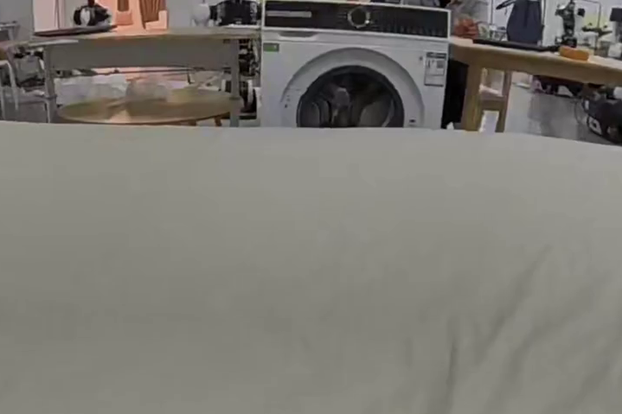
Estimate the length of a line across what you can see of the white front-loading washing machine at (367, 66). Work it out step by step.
Physical span ≈ 58.0 cm
Opposite edges: (259, 60), (445, 71)
Span in pixels = sqrt((445 - 259)^2 + (71 - 60)^2) = 186 px
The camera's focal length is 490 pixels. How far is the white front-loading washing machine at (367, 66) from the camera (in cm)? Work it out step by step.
Depth = focal length * physical span / span in pixels = 490 * 58.0 / 186 = 152.8 cm
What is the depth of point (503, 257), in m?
0.49
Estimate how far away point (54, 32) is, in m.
1.67
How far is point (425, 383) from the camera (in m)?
0.33
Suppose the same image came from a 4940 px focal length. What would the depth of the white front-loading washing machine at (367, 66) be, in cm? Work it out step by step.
Depth = focal length * physical span / span in pixels = 4940 * 58.0 / 186 = 1540.4 cm
